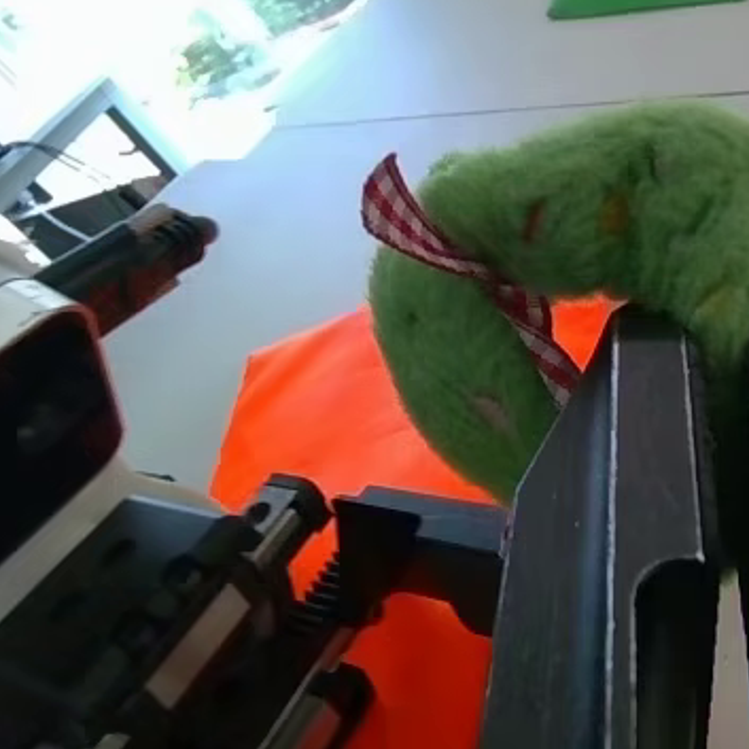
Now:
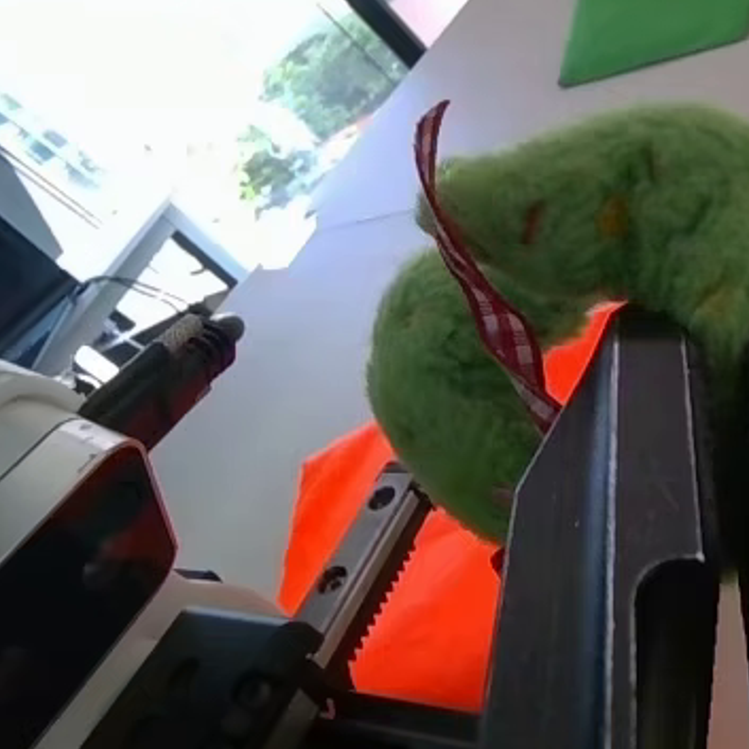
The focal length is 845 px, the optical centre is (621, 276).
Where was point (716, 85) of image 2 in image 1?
[711, 41]
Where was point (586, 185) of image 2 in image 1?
moved
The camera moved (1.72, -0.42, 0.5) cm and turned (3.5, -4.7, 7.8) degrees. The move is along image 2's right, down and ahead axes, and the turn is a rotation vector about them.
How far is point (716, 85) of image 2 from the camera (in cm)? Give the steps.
Same point in image 1: (711, 41)
Lens distortion: small
Without the rotation = (711, 41) rotated by (-3.5, 4.7, -7.8) degrees = (750, 79)
Disparity in x = 750 - 716 = 34 px
Pixels from centre = 750 - 621 = 129 px
Depth = (focal length · move right - pixels from centre · move ahead) / disparity = (845 · 1.72 - 129 · 0.5) / 34 = (1453.4 - 64.5) / 34 = 1388.9 / 34 = 40.9 cm
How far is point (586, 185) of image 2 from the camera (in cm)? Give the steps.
Same point in image 1: it moved, so can't triangulate
Depth by eye ≈ 8.8 cm
